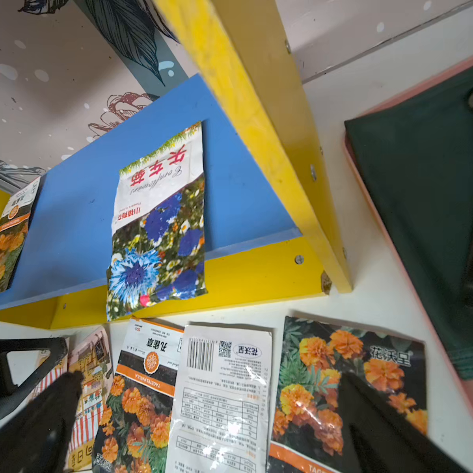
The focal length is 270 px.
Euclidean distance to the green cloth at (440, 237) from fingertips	246mm
